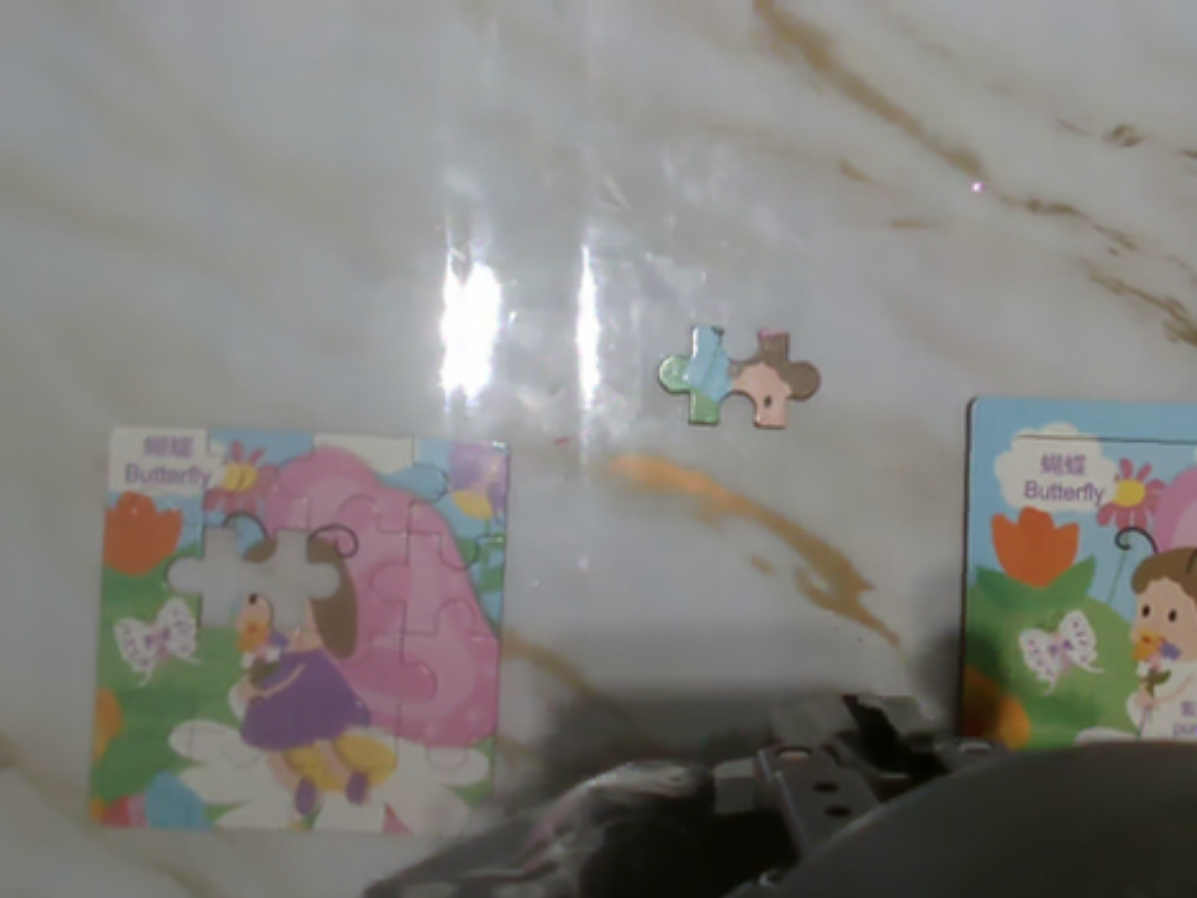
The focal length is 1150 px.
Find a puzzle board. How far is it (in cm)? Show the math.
Pixel: (305, 548)
Edge pixels: (101, 624), (496, 644)
Span in the image = sqrt((496 - 101)^2 + (644 - 624)^2) = 396 px
True span: about 12.0 cm
Depth = focal length * true span / span in the image = 1150 * 12.0 / 396 = 34.8 cm
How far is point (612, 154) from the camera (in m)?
0.37
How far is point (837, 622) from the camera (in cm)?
36.8
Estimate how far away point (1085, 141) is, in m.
0.38
